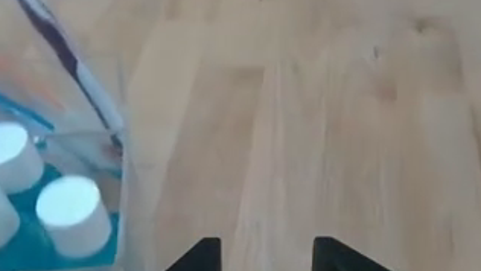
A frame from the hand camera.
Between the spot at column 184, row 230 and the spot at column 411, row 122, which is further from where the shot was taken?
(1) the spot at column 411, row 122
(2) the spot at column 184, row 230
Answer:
(1)
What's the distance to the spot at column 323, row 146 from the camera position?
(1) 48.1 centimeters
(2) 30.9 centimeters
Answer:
(2)
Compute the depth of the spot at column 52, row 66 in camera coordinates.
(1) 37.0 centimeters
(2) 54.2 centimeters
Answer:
(1)
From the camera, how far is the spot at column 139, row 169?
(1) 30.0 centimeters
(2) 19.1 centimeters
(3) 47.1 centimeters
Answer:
(1)
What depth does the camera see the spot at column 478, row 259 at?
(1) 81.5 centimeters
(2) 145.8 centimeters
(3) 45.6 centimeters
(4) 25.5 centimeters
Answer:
(4)
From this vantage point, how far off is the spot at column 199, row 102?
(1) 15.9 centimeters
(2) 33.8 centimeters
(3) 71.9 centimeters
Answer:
(2)
